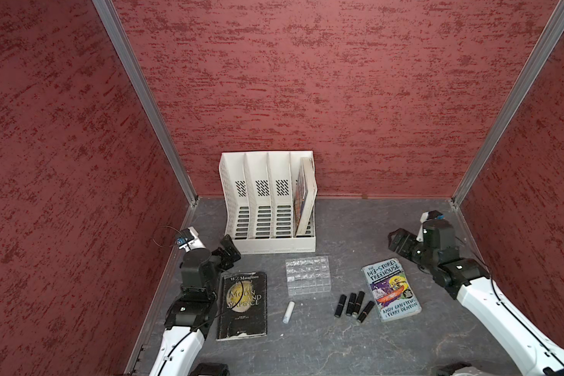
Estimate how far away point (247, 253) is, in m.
1.04
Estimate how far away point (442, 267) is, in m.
0.58
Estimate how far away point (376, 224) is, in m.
1.15
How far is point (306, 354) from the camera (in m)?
0.83
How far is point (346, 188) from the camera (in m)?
1.23
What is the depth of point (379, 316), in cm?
89.2
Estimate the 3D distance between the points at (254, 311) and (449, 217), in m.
0.88
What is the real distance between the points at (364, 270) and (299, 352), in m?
0.35
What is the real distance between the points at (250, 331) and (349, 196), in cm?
72.1
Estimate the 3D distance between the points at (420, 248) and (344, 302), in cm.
34.4
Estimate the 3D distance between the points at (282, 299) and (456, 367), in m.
0.53
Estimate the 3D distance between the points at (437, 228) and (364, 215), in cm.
58.2
